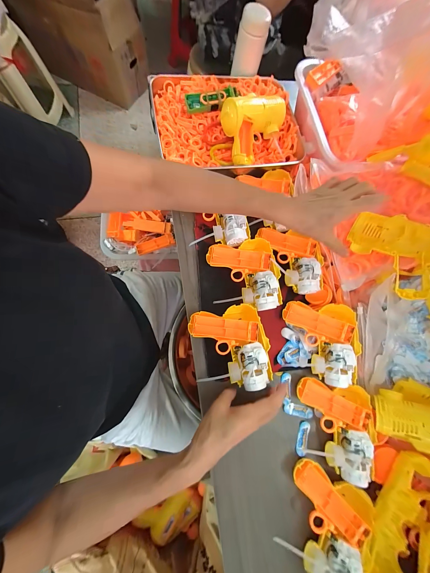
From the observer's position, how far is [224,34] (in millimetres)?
723

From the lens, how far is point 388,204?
37.8 centimetres

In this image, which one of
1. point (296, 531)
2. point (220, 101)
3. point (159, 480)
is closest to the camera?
point (159, 480)

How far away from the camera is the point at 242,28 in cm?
41.6

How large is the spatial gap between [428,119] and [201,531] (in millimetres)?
1066

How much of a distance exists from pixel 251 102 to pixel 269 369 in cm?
48.8

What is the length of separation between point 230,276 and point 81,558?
65.8 cm

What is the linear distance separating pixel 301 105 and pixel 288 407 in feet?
2.090

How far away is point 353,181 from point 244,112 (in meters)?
0.236

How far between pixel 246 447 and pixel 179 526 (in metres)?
0.486

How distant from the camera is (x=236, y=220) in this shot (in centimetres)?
39.4

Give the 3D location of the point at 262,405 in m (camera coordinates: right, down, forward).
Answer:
(0.068, 0.171, 0.297)

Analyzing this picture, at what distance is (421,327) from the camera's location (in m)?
0.360

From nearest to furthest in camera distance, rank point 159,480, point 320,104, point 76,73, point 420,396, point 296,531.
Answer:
point 159,480
point 296,531
point 420,396
point 320,104
point 76,73

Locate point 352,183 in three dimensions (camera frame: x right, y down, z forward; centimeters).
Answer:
(21.1, -15.8, 32.0)

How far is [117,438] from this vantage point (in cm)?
42.8

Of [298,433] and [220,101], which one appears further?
[220,101]

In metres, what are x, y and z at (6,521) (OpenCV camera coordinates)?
(-0.177, 0.200, 0.176)

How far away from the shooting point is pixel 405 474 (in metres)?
0.326

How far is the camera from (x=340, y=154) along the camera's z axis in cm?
41.7

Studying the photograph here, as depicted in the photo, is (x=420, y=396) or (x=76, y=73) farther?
(x=76, y=73)

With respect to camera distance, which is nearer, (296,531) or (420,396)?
(296,531)

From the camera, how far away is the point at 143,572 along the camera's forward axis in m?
0.461
